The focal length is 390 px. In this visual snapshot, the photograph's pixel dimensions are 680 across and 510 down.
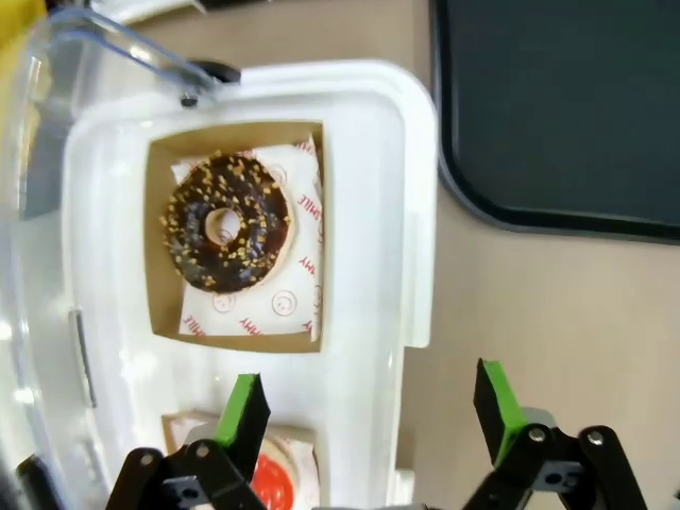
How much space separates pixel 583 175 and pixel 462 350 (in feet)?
0.494

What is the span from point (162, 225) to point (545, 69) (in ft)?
0.980

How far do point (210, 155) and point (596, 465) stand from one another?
279 mm

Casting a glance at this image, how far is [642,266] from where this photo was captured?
22.4 centimetres

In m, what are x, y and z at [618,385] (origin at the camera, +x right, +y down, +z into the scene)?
(0.220, 0.098, 0.235)

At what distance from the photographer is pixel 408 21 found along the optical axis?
237mm

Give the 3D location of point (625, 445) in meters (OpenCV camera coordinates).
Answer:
(0.246, 0.159, 0.238)

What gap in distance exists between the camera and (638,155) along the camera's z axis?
8.50 inches

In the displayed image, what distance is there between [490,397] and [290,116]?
213 millimetres

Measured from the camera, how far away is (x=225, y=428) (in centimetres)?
10.4

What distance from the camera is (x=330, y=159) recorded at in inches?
9.97

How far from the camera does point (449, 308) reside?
25.4cm

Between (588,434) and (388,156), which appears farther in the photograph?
(388,156)

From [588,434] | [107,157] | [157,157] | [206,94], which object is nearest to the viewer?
[588,434]

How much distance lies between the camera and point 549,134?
22.8cm

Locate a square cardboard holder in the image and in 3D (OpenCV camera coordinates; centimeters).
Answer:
[160, 244], at (-13.0, -1.1, 25.9)

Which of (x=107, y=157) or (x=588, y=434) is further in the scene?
(x=107, y=157)

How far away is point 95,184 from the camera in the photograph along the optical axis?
29.3 centimetres
